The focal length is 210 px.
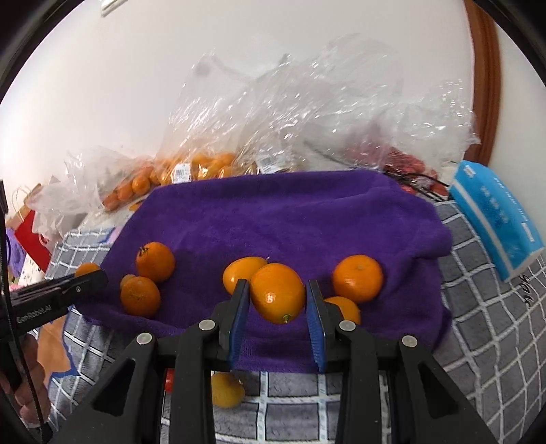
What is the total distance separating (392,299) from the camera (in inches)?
5.81

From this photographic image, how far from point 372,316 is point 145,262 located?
21.1 cm

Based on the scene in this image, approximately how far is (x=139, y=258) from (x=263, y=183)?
174 millimetres

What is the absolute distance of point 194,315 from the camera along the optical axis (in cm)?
16.6

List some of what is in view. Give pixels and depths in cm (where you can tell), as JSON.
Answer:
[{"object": "blue tissue pack", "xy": [494, 219]}, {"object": "small yellow fruit", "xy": [226, 389], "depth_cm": 10.8}, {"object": "red bag", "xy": [34, 236]}]

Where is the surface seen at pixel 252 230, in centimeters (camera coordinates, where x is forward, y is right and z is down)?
(23.8, -2.8, -0.3)

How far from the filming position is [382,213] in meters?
0.192

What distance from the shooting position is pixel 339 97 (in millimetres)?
207

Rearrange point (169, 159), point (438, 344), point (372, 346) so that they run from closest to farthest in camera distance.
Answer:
1. point (372, 346)
2. point (438, 344)
3. point (169, 159)

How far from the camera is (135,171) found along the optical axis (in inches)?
13.55

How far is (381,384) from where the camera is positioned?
3.94 inches

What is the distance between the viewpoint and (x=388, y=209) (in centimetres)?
19.0

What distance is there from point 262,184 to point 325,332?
0.221m

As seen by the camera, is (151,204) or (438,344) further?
(151,204)

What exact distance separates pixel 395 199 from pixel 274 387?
203mm

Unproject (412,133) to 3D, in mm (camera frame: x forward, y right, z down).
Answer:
(280, 234, -172)

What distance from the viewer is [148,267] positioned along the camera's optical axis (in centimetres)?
17.7

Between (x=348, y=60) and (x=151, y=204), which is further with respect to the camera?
(x=151, y=204)
